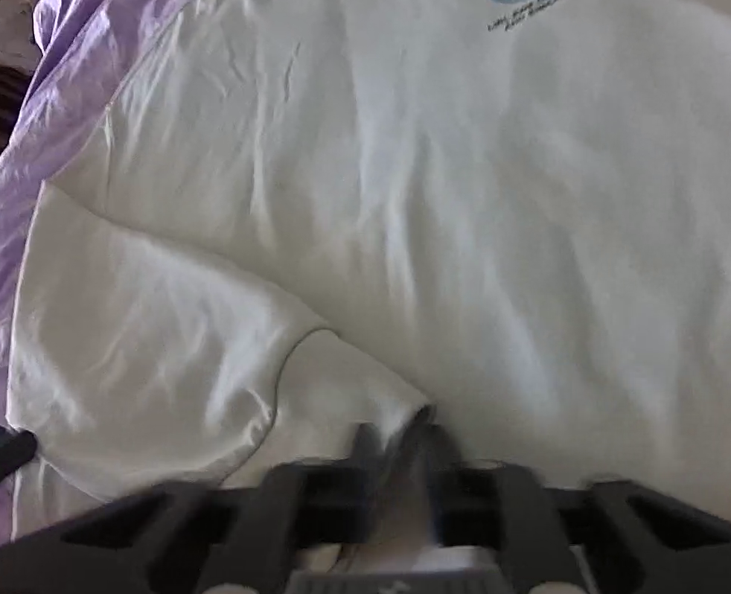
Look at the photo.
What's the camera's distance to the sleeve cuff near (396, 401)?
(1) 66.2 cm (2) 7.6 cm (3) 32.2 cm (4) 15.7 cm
4

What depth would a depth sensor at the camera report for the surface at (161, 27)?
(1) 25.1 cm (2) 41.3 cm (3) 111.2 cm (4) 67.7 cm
2

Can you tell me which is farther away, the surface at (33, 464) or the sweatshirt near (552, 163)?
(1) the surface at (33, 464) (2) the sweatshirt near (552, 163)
1

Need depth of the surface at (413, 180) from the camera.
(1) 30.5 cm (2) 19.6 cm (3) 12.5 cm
2

